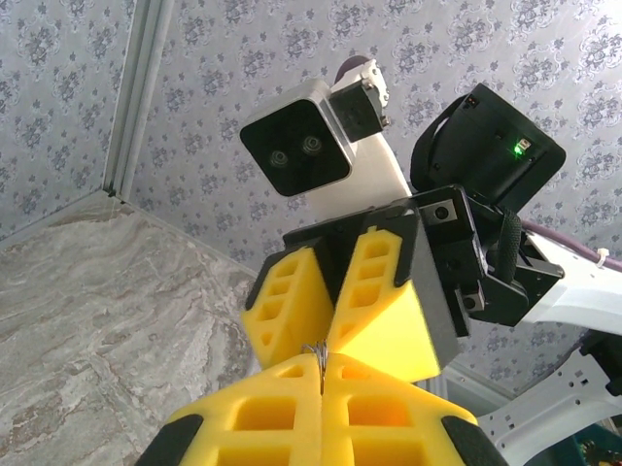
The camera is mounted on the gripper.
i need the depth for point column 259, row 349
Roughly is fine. 130mm
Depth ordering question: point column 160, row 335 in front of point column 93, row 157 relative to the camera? yep
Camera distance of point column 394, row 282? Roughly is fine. 125mm
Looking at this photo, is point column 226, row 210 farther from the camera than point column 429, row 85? yep
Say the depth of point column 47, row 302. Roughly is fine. 545mm
